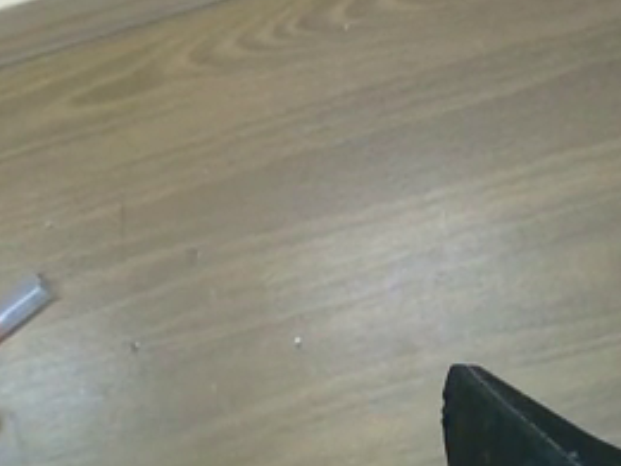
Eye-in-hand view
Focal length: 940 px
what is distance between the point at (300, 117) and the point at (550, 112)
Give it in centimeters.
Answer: Approximately 10.7 centimeters
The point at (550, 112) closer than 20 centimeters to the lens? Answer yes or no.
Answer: No
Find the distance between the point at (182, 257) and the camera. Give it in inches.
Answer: Approximately 16.1 inches
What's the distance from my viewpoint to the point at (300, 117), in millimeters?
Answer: Approximately 418 millimeters
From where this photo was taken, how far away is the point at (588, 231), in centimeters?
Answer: Approximately 40.5 centimeters
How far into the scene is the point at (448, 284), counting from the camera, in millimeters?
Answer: Approximately 404 millimeters
